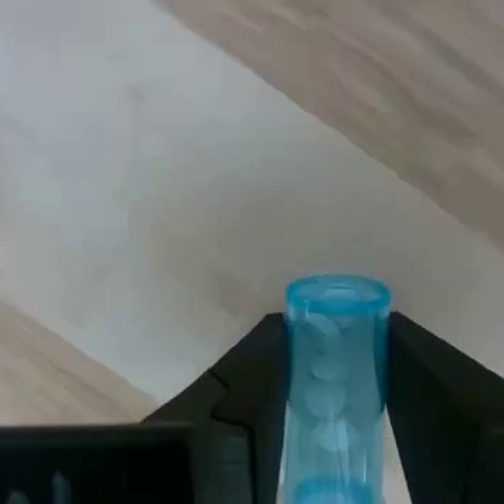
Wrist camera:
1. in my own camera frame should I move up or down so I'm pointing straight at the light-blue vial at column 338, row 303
That's a move up.
